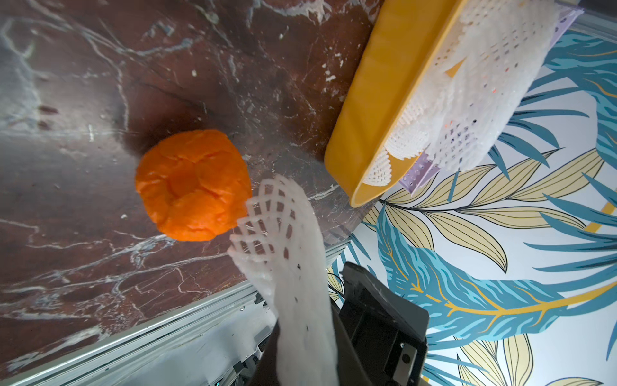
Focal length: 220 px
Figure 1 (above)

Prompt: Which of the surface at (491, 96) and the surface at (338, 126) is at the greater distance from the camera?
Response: The surface at (338, 126) is further.

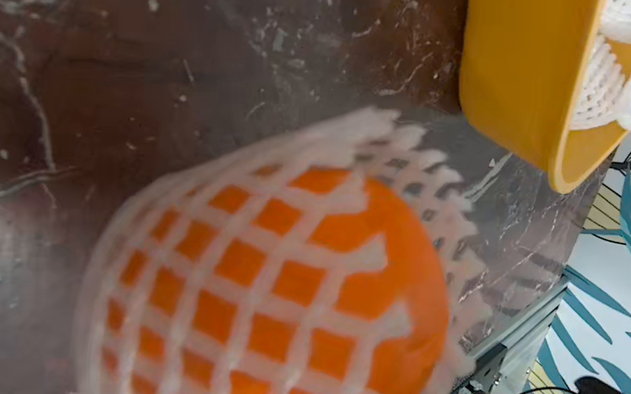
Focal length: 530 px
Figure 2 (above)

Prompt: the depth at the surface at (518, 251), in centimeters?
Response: Roughly 47.0 cm from the viewpoint.

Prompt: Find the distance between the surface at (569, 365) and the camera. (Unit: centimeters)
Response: About 72.9 cm from the camera.

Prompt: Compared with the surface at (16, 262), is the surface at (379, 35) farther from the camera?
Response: Yes.

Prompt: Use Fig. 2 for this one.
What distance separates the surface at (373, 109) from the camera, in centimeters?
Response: It's 22.5 cm away.

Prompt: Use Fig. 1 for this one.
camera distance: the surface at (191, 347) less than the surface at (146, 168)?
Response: No.

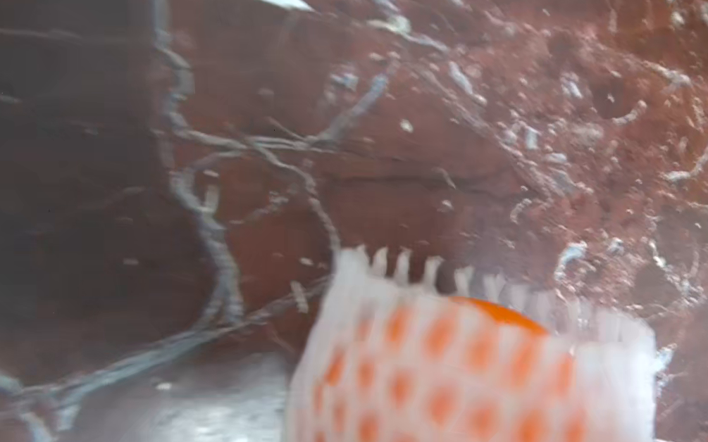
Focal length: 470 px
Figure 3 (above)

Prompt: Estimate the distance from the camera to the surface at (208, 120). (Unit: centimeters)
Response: The camera is 14.1 cm from the surface at (208, 120).

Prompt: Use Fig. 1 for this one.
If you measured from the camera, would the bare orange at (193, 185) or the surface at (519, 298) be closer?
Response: The bare orange at (193, 185) is in front.

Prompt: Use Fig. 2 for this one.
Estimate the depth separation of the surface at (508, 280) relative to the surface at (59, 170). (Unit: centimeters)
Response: I'd say 34.8 cm.

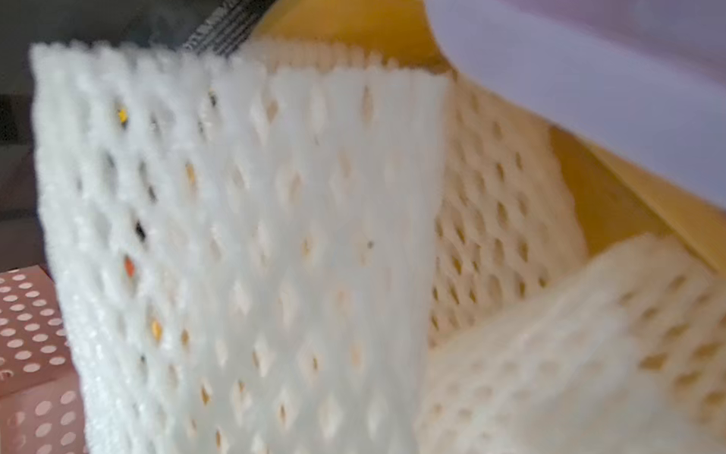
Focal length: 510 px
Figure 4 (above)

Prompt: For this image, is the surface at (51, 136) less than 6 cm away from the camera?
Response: No.

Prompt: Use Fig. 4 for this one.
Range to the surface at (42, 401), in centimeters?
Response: Around 29.7 cm.

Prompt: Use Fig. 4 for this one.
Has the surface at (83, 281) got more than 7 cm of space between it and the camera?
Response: Yes.

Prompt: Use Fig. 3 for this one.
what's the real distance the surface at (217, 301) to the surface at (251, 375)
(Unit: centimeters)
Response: Roughly 2.3 cm in a straight line.

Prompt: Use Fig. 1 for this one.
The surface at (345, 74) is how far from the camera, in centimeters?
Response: Approximately 20.5 cm.

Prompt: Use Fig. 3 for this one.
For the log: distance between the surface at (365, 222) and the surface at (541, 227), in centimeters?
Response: Just about 6.3 cm.

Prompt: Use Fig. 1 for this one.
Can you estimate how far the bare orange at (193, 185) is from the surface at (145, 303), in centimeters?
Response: My estimate is 20.0 cm.

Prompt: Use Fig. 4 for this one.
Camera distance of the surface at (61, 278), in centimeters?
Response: It's about 9.8 cm away.

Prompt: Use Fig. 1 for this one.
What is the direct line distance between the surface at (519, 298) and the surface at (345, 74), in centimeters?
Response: The distance is about 66.8 cm.

